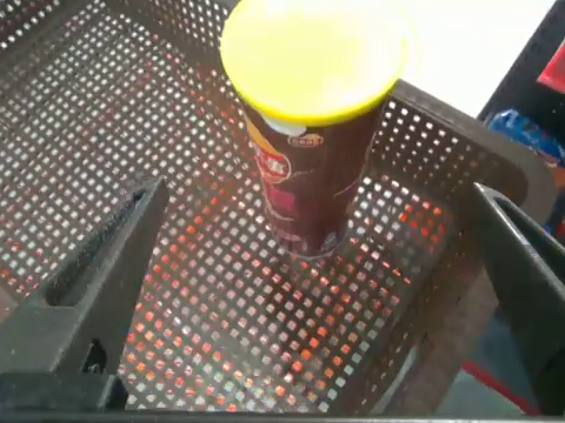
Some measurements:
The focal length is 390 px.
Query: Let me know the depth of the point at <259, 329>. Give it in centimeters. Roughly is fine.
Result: 32 centimetres
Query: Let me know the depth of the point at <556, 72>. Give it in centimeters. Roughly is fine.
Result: 28 centimetres
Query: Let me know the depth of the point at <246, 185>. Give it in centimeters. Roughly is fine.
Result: 36 centimetres
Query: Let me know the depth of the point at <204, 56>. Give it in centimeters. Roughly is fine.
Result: 39 centimetres
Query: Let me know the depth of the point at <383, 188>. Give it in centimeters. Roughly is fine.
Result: 35 centimetres
